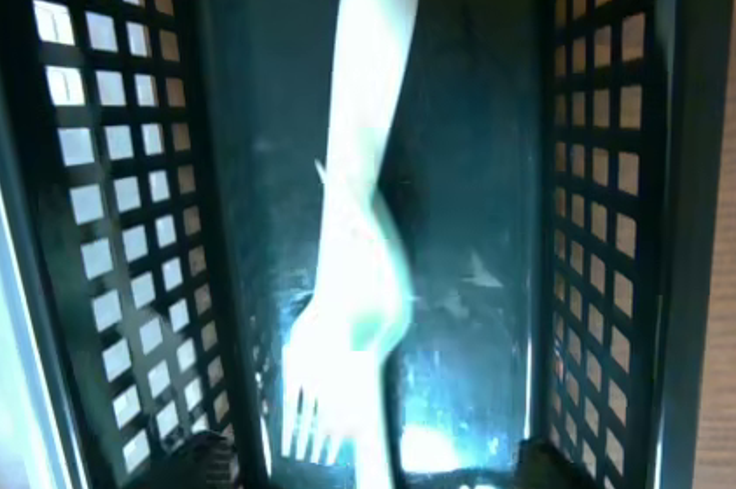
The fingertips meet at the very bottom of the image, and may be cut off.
Question: State the distance between the gripper fingertips and the black basket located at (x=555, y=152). [cm] Answer in a sentence.
Answer: From the fingertips, the distance to the black basket comes to 10.8 centimeters.

